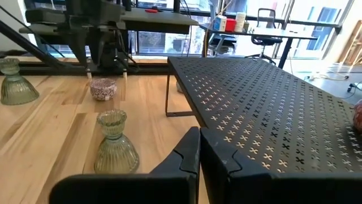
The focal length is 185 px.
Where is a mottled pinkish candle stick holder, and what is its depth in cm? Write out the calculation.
Pixel: (103, 89)
Opposite edges: (91, 89), (116, 89)
Size in the image = 116 - 91 = 25 px
Real size ~ 5.9 cm
Distance = focal length * real size / size in the image = 185 * 5.9 / 25 = 43.7 cm
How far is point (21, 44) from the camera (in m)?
0.497
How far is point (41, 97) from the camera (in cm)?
44.4
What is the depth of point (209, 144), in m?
0.080
